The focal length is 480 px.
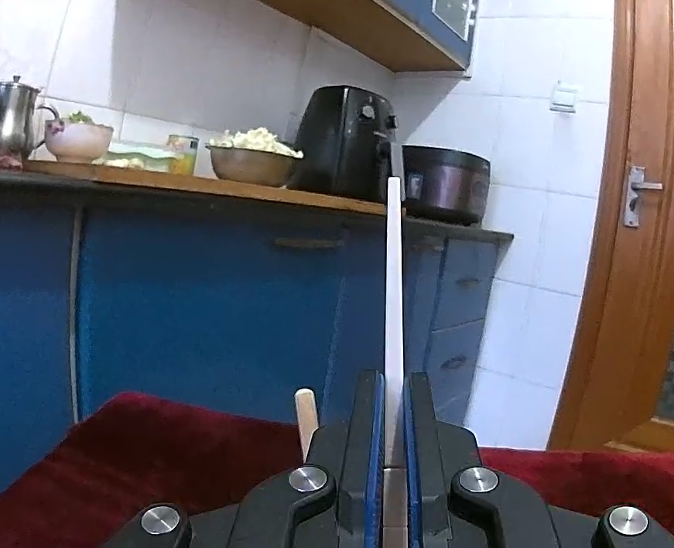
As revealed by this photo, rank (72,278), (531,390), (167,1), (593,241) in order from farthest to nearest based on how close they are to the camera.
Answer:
(531,390)
(593,241)
(167,1)
(72,278)

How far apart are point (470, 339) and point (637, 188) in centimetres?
67.3

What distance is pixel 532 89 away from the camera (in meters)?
1.34

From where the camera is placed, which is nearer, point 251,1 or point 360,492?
point 360,492

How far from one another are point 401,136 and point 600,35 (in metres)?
0.78

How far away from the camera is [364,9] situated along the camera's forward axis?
111.4 centimetres

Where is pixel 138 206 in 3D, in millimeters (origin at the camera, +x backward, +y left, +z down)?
(-512, 229, -75)

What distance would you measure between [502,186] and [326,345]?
0.89 meters

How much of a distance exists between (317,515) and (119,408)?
37.1 centimetres

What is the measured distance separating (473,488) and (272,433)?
0.34m

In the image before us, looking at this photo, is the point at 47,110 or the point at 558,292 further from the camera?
the point at 558,292

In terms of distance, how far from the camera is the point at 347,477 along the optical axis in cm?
8.6

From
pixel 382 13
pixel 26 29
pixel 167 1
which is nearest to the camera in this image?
pixel 26 29

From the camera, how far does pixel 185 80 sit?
104.3cm

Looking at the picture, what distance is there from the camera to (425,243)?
1.04 m

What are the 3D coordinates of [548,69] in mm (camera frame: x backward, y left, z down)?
(-1303, -652, -650)

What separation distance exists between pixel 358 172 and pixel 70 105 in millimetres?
676

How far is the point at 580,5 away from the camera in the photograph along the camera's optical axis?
1213 mm

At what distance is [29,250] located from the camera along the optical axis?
0.42 meters

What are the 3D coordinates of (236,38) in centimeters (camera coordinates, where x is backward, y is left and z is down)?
(-111.8, 27.6, -60.4)

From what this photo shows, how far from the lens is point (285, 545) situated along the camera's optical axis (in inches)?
2.64

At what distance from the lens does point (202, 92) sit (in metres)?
1.09

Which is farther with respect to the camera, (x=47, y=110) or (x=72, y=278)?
(x=47, y=110)
